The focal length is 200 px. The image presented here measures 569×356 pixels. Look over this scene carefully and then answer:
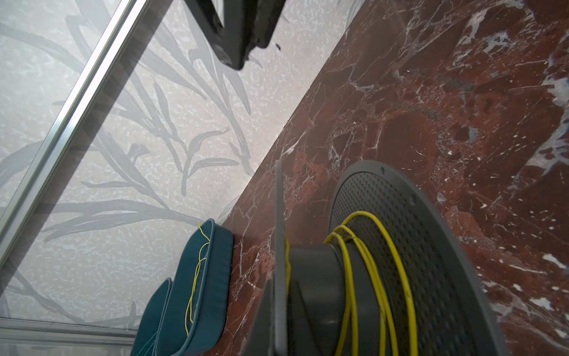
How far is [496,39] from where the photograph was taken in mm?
230

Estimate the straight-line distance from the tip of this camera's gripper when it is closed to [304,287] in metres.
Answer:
0.029

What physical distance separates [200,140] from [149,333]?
0.491m

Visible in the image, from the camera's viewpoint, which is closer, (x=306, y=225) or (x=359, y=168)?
(x=359, y=168)

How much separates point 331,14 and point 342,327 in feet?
2.205

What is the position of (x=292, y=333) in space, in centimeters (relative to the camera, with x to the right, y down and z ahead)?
(0.3, 4.6, 6.3)

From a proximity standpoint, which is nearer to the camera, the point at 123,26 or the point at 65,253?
the point at 123,26

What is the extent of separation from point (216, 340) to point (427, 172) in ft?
1.342

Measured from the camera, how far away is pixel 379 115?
31.3 cm

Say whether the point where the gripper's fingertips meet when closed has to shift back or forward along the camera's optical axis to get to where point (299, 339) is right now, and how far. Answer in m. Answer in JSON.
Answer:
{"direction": "back", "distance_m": 0.033}

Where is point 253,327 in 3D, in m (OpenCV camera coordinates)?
(-0.010, 0.047, 0.067)

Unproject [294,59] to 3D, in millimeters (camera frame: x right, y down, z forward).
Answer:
(29, -304, 552)

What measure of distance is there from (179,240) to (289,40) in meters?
0.612

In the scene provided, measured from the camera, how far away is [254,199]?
50.0 cm

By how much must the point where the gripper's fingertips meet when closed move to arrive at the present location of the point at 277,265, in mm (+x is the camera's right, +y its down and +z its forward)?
(-2, -21, -22)

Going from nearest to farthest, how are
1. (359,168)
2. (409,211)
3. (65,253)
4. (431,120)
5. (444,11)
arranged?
1. (409,211)
2. (359,168)
3. (431,120)
4. (444,11)
5. (65,253)

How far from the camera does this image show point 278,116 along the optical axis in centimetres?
58.5

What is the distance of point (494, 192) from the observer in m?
0.174

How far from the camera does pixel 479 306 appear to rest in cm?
6.3

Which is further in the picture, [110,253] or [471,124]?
[110,253]

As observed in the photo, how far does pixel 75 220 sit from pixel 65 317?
10.85 inches

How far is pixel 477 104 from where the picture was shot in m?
0.215

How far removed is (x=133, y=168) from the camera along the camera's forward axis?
0.491m

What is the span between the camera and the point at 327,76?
0.496 m

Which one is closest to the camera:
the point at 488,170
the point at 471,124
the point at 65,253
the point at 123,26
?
the point at 488,170

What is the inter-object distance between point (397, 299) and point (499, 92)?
23.6cm

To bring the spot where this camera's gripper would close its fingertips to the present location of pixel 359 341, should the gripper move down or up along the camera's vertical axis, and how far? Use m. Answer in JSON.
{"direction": "down", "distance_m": 0.031}
